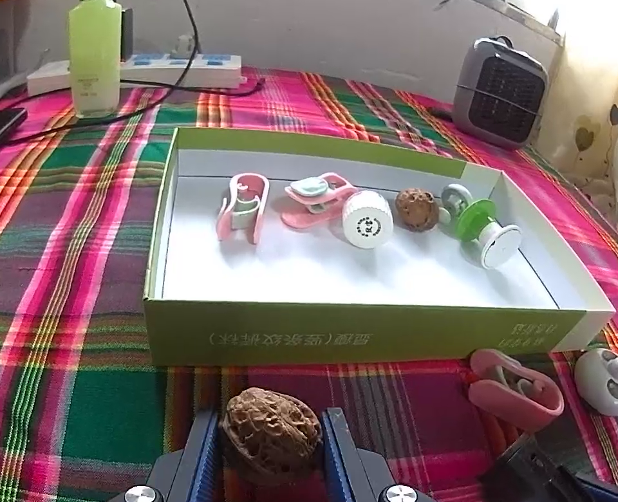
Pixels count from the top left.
In camera coordinates, pixel (115, 58) has a depth of 29.8 cm.
The depth at pixel (91, 45) is 27.3 cm.
Between pixel (450, 248) and pixel (215, 244), the more distant from the lens is pixel (450, 248).
Out of pixel (491, 135) and pixel (114, 267), the one further from the camera is pixel (491, 135).
The z-distance from the camera to pixel (70, 64) is 27.8 cm.
Measured point to point, pixel (115, 58) and pixel (450, 248) are 31.7 cm apart.
Going straight from pixel (491, 135) to pixel (114, 267) covers 46.8 cm.
